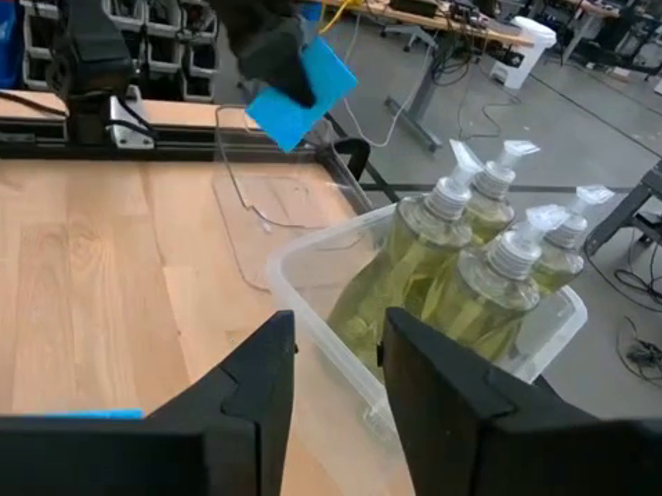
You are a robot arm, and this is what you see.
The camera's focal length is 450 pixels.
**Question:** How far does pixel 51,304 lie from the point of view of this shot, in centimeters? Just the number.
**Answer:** 40.6

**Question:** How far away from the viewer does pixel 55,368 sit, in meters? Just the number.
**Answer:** 0.364

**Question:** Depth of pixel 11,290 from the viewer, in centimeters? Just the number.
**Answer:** 40.2

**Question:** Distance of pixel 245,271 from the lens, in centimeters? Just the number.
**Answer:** 51.7

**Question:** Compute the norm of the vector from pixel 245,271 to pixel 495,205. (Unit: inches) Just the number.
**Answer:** 11.0

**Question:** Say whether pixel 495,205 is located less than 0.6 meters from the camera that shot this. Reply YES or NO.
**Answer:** YES.

